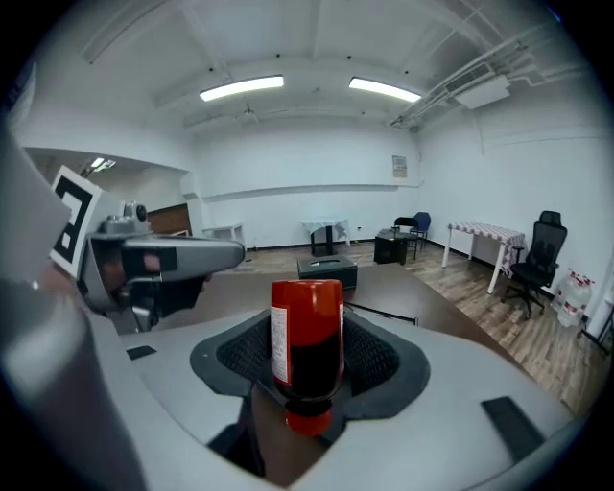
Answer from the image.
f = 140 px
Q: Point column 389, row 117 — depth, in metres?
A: about 2.754 m
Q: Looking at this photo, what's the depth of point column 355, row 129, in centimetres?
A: about 309.2 cm
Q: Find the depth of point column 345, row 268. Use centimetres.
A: about 52.3 cm
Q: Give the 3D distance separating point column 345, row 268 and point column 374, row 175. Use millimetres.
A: about 3760 mm
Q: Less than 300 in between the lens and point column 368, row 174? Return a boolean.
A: true
